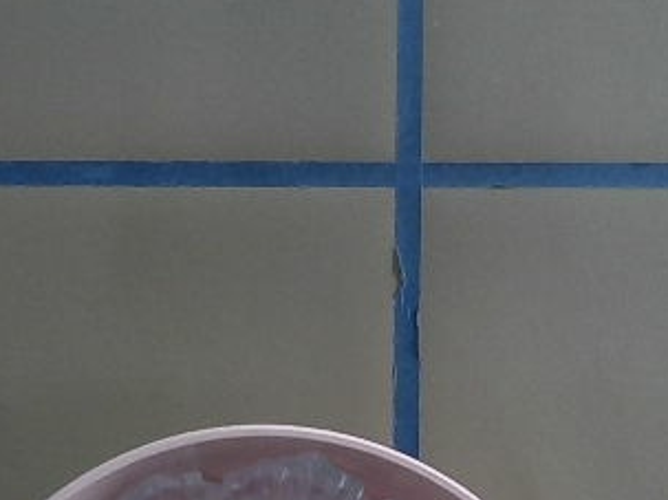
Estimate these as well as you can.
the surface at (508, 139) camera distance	16.0 inches.
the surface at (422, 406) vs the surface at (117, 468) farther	The surface at (422, 406).
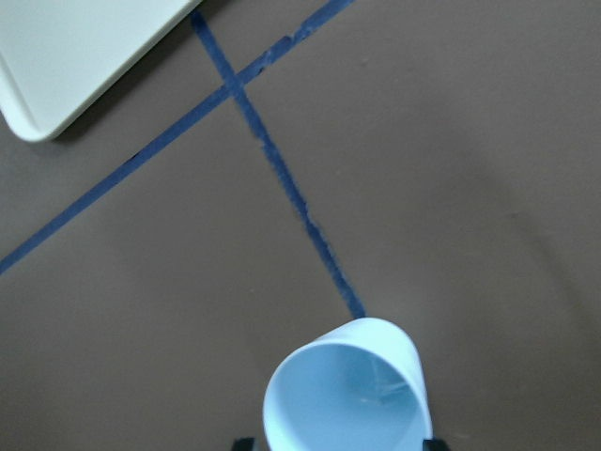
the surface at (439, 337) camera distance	10.2 inches.
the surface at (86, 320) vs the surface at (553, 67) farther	The surface at (86, 320).
